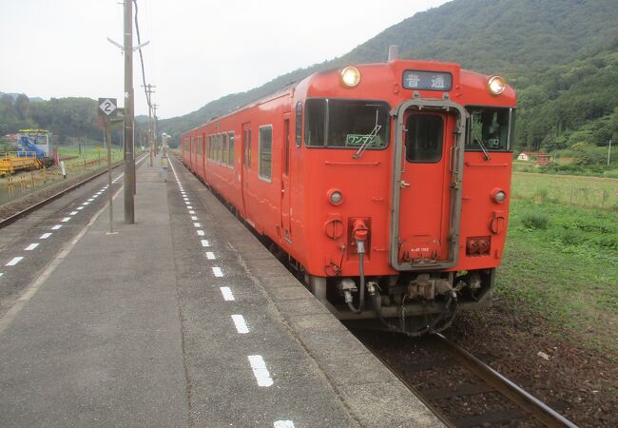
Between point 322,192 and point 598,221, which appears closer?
point 322,192

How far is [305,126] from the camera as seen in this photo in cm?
546

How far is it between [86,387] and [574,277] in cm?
821

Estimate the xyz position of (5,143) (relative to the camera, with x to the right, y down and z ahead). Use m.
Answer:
(-40.56, -9.46, 68.50)

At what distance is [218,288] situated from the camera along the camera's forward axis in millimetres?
6590

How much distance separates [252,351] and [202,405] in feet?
3.20

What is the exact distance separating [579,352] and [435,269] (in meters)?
2.11

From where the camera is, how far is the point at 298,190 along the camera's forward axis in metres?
5.84

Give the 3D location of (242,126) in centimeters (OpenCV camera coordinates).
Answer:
(-137, -180, 1063)

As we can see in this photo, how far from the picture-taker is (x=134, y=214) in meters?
13.3

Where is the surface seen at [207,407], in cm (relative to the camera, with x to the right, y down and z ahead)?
(-72, 137, 362)

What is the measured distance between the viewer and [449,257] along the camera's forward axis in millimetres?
5730

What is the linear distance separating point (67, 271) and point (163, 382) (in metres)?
4.26

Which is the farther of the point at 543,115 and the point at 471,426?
the point at 543,115

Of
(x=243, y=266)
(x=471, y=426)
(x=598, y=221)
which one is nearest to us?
(x=471, y=426)

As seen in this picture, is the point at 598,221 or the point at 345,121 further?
the point at 598,221

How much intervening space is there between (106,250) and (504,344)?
6653mm

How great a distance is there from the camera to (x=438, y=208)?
18.7 feet

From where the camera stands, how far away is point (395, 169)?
17.8 feet

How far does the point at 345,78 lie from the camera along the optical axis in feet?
17.7

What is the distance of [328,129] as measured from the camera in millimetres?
5406

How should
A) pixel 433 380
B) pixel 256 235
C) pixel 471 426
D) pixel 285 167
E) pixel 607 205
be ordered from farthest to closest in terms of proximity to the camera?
pixel 607 205 > pixel 256 235 > pixel 285 167 > pixel 433 380 > pixel 471 426

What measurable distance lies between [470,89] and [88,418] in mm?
4841
